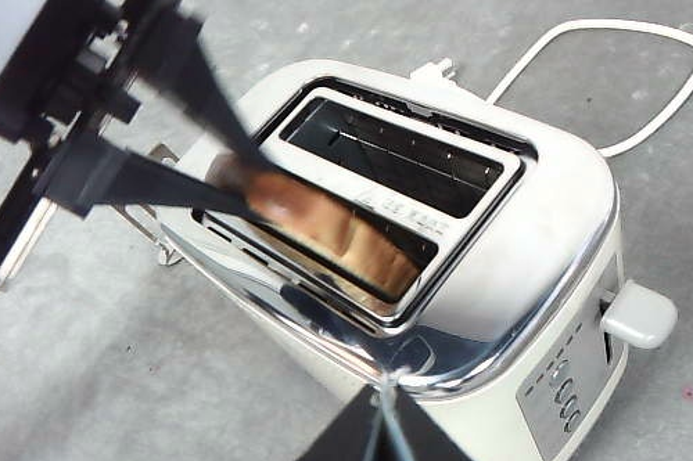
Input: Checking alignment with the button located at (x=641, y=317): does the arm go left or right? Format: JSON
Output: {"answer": "right"}
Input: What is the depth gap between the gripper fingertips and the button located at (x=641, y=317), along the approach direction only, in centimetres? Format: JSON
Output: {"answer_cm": 14.4}
